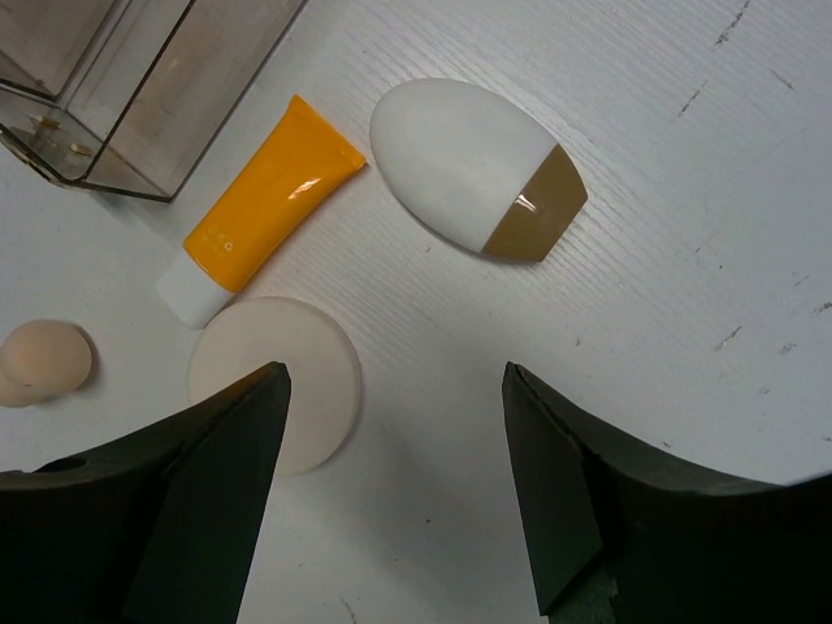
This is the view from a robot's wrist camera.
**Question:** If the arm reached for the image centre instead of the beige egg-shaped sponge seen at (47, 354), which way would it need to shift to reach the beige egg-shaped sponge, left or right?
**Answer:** left

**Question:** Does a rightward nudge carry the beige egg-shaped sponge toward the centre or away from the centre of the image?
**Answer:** toward the centre

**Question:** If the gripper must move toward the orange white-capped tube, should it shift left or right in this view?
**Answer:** left

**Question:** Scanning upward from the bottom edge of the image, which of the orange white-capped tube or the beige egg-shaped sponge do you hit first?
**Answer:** the beige egg-shaped sponge

